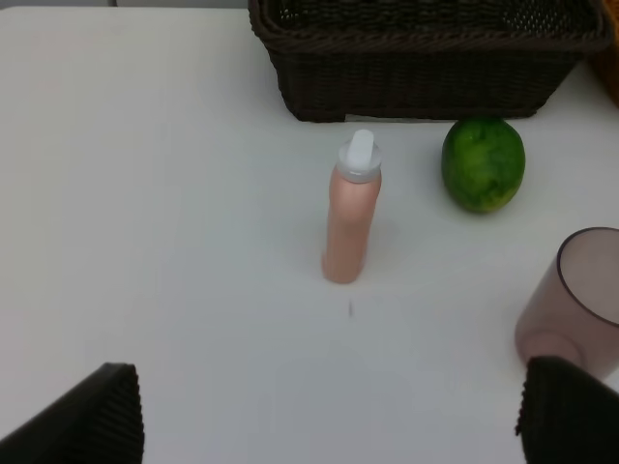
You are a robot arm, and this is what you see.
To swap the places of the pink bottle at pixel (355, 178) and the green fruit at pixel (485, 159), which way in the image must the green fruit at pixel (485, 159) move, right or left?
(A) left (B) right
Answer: A
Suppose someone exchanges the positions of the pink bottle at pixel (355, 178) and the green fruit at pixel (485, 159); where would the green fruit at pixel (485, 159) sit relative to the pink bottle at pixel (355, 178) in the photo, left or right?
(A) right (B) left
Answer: B
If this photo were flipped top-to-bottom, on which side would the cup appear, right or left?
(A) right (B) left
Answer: A
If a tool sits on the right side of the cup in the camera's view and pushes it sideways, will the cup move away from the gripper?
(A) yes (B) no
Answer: B
